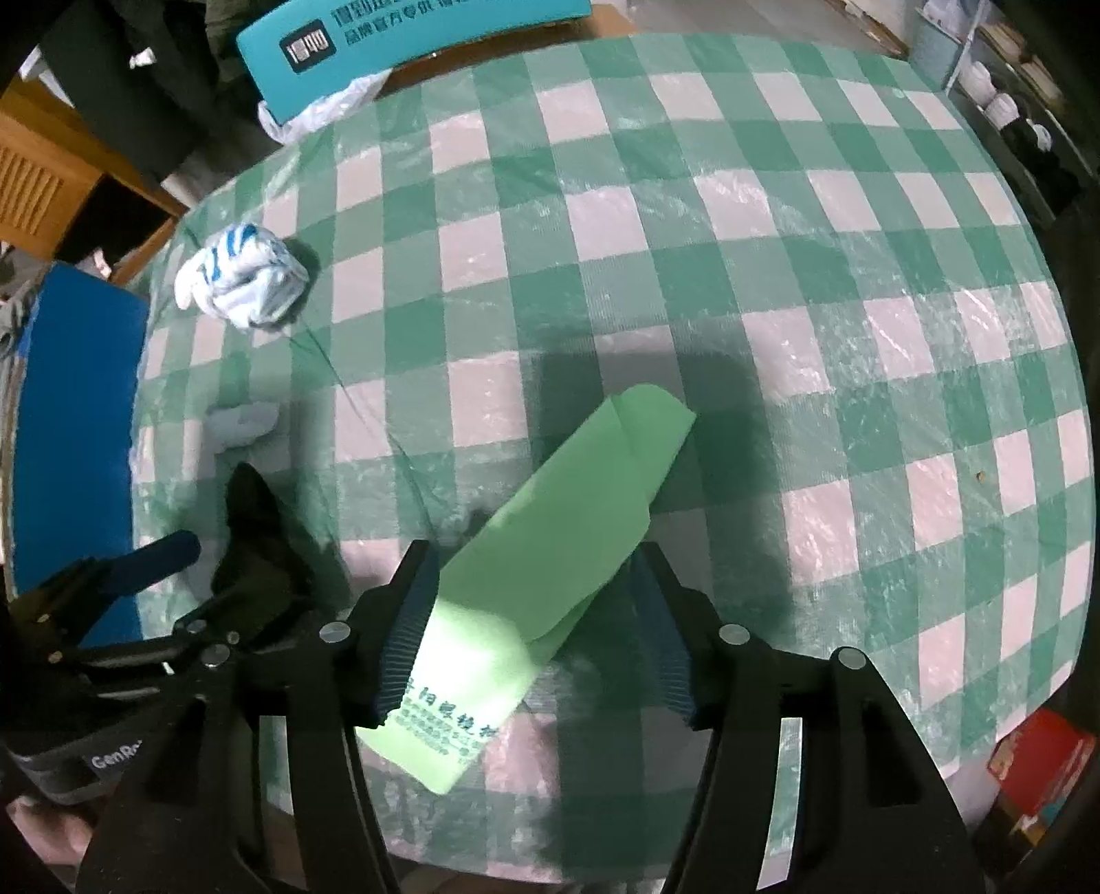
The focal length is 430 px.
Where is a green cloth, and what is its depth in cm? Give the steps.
Location: (517, 588)
Opposite edges: (474, 537), (580, 616)
Size in the image = √((580 - 474)² + (616 - 537)²) = 132 px
Physical size ≈ 4.8 cm
Distance from the camera = focal length × physical size / size in the image = 430 × 4.8 / 132 = 15.6 cm
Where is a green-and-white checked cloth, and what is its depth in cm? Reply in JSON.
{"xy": [777, 234], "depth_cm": 14.3}
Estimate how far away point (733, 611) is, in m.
0.131
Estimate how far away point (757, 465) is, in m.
0.138
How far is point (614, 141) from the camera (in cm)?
16.0
